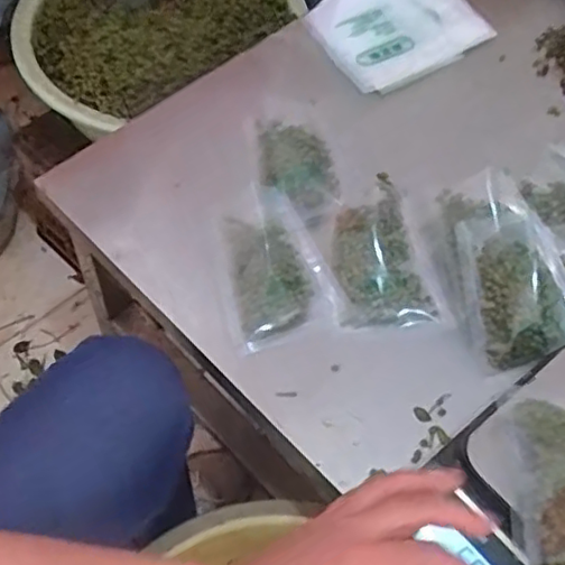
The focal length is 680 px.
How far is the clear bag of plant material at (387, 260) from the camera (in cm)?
58.9
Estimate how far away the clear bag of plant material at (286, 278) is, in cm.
57.7
